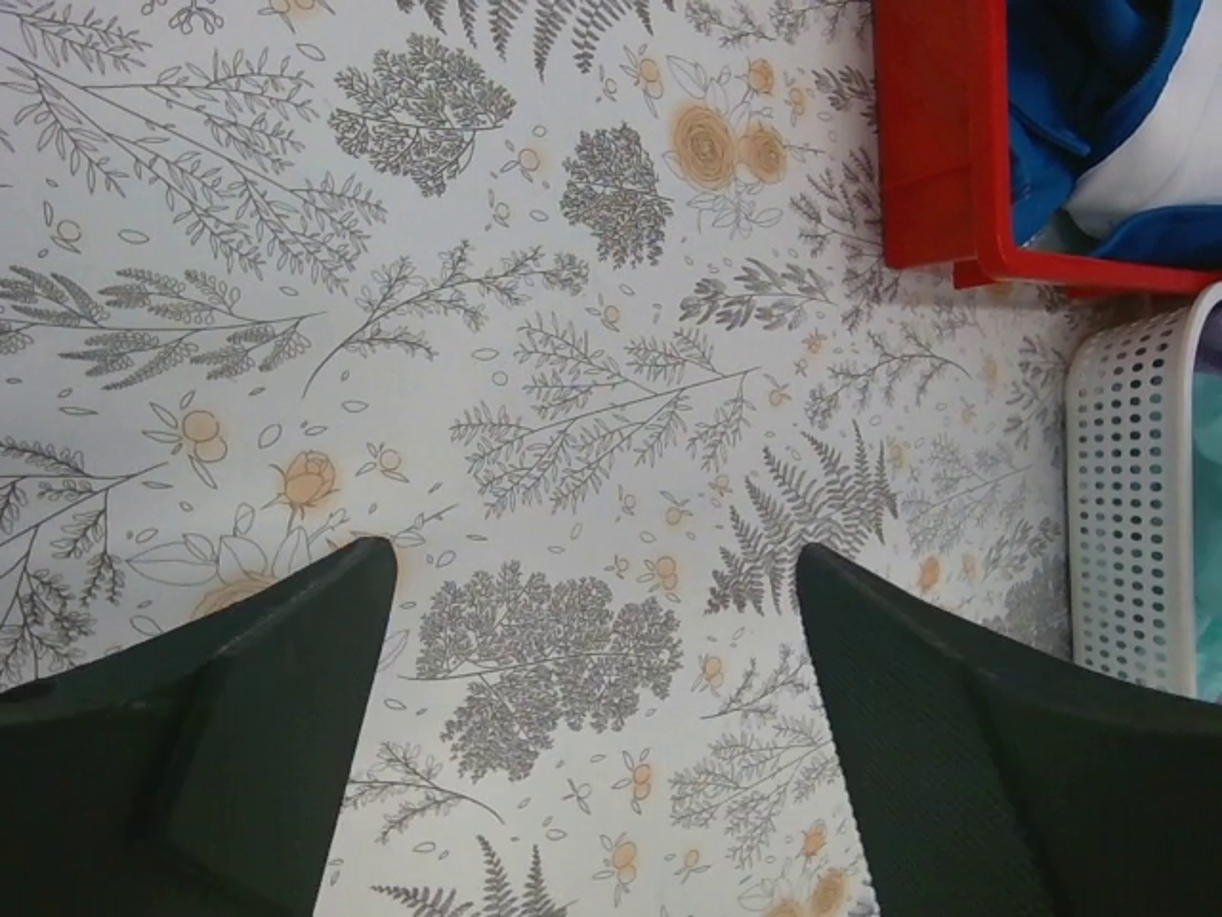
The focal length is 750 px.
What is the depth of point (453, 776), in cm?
29.2
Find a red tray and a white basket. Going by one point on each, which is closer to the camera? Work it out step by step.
Red tray: pixel (940, 48), depth ≈ 37.7 cm
White basket: pixel (1131, 373), depth ≈ 49.4 cm
Comparison: 37.7 < 49.4
Closer to the camera: red tray
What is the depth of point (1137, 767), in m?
0.054
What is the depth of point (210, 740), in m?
0.082
